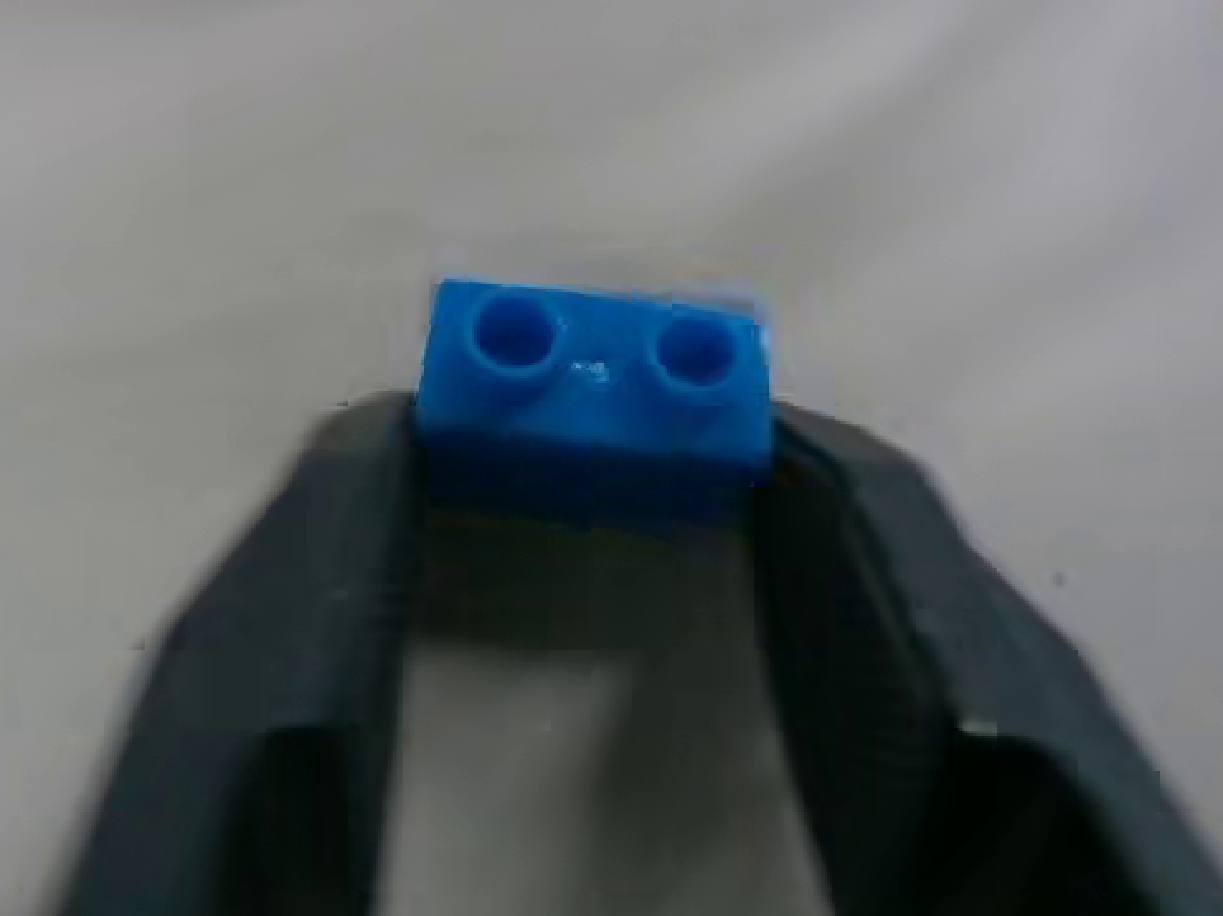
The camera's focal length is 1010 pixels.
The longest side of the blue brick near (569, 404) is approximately 32 mm.
